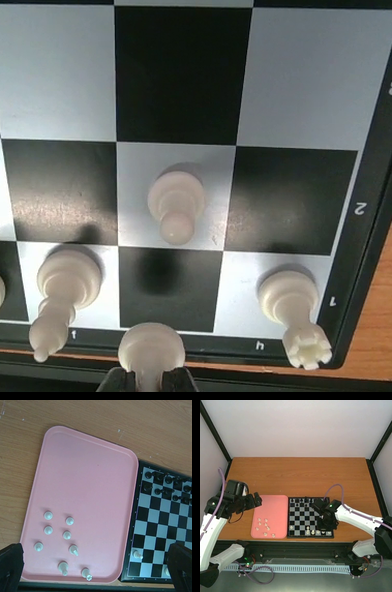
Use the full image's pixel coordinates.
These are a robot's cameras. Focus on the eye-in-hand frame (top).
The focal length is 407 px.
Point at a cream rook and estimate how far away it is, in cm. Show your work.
Position in the image: (296, 315)
Opposite edges: (275, 272), (321, 363)
Size in the image = sqrt((321 - 275)**2 + (363 - 272)**2) = 102 px
Real size ~ 3.0 cm
Distance from the camera = focal length * real size / size in the image = 407 * 3.0 / 102 = 12.0 cm
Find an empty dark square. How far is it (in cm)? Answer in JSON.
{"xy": [166, 281], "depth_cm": 12.8}
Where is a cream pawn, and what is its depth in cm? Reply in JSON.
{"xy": [175, 207], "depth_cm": 10.1}
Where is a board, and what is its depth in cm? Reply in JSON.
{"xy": [53, 72], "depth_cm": 10.0}
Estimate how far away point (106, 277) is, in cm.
12.9
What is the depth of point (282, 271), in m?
0.123
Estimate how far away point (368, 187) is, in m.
0.108
